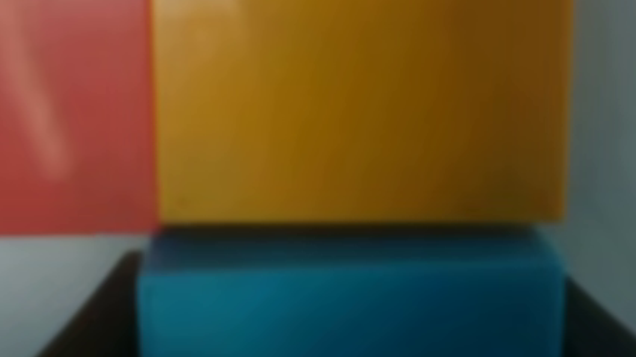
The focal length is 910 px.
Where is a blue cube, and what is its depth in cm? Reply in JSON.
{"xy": [350, 324], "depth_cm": 9.4}
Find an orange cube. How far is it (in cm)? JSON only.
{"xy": [362, 9], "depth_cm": 9.0}
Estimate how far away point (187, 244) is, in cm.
9.8
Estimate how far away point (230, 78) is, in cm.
9.0
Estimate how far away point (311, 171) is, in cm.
9.1
